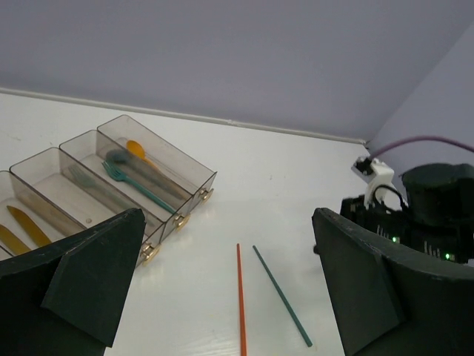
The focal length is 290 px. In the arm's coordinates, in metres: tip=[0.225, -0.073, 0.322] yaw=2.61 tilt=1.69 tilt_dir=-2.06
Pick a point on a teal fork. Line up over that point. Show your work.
Teal fork: at (129, 182)
Where the gripper would land: below the picture
Offset right in the picture ≈ -0.097 m
Offset up in the picture ≈ 0.296 m
Picture right, in the arm's axes = (cos(yaw), sin(yaw)) = (cos(2.61), sin(2.61)) = (-0.862, 0.507)
Picture up, in the arm's axes = (-sin(yaw), cos(yaw)) = (-0.507, -0.862)
Move = offset right * picture right + offset up * picture up = -0.097 * (-0.862, 0.507) + 0.296 * (-0.507, -0.862) = (-0.066, -0.304) m
New position = tip + move = (0.225, -0.073) + (-0.066, -0.304) = (0.159, -0.377) m
Distance to move = sqrt((-0.066)^2 + (-0.304)^2) = 0.311 m
Lined up already (within 0.02 m)? 0.311 >= 0.02, so no
